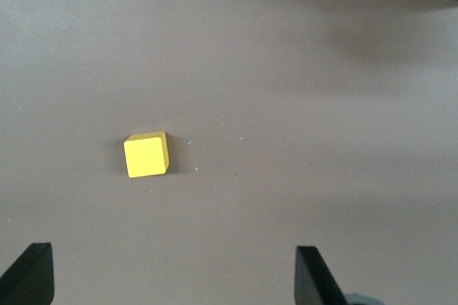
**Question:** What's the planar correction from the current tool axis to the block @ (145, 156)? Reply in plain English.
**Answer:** The sideways and vertical offset from the gripper's axis to the block @ (145, 156) is 6.3 centimetres left and 4.8 centimetres down.

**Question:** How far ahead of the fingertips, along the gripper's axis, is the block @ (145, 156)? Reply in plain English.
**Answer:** The block @ (145, 156) lies ahead of the gripper tips, along the gripper axis, by 37.0 centimetres.

